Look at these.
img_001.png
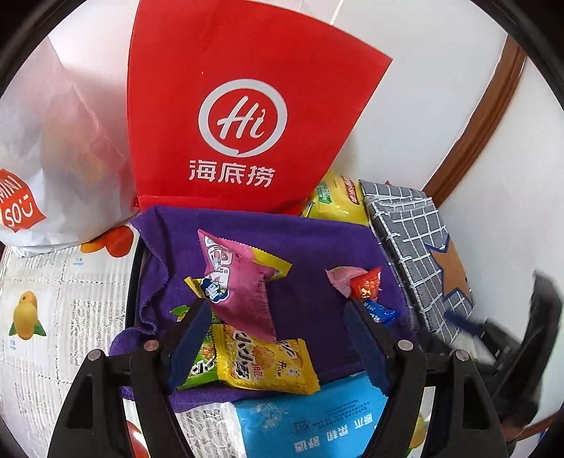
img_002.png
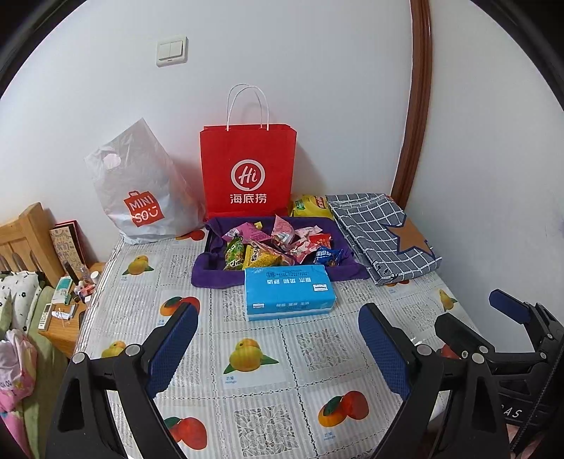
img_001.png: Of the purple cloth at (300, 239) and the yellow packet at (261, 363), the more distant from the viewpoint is the purple cloth.
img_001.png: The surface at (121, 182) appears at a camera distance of twenty-one centimetres.
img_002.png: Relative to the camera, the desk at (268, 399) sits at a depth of twenty-six centimetres.
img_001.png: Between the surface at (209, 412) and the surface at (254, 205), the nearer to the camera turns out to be the surface at (209, 412).
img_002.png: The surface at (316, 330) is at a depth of thirty-seven centimetres.
